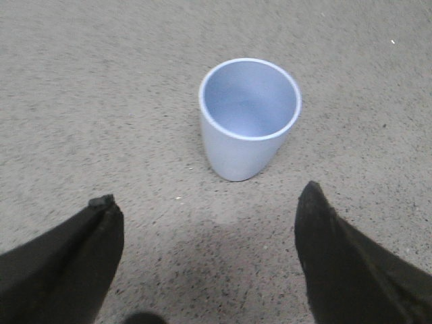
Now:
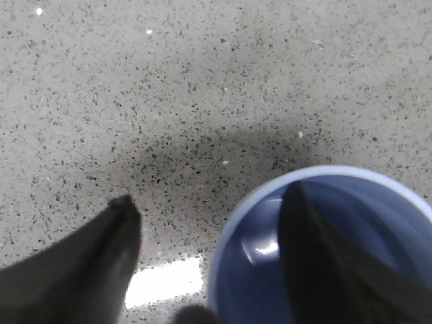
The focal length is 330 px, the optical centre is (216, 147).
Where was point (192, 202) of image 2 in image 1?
[185, 139]
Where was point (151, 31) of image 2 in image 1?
[170, 60]
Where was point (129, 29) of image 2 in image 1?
[158, 58]
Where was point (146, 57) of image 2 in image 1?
[166, 71]
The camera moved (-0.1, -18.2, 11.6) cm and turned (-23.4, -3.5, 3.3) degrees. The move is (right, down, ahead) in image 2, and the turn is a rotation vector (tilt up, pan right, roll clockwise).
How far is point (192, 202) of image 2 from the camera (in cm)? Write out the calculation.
Same point in image 1: (185, 139)
Lens distortion: small
Corrected for the turn = (185, 139) rotated by (23.4, 3.5, -3.3) degrees = (199, -4)
Parallax in y = -4 - 202 = -206 px
Pixels from centre = -4 - 147 = -151 px
Depth = (focal length * move down - pixels from centre * move ahead) / parallax = (330 * (-18.2) - (-151) * 11.6) / (-206) = (-6006 - (-1751.6)) / (-206) = -4254.4 / (-206) = 20.7 cm
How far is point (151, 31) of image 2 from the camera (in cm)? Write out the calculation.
Same point in image 1: (170, 60)
Lens distortion: small
Corrected for the turn = (170, 60) rotated by (23.4, 3.5, -3.3) degrees = (172, -108)
Parallax in y = -108 - 31 = -139 px
Pixels from centre = -108 - 147 = -255 px
Depth = (focal length * move down - pixels from centre * move ahead) / parallax = (330 * (-18.2) - (-255) * 11.6) / (-139) = (-6006 - (-2958)) / (-139) = -3048 / (-139) = 21.9 cm
